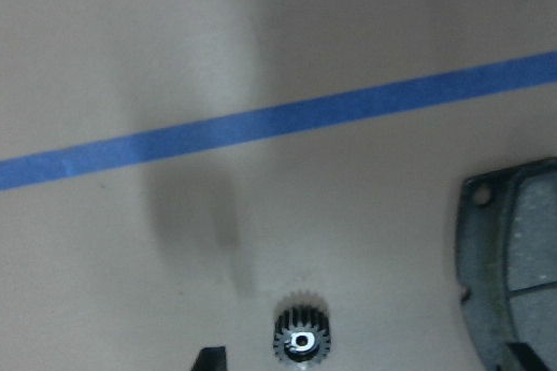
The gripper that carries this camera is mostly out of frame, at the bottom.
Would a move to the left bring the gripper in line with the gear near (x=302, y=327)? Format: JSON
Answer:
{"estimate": true}
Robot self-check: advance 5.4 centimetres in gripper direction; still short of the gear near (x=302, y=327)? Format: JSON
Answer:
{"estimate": false}
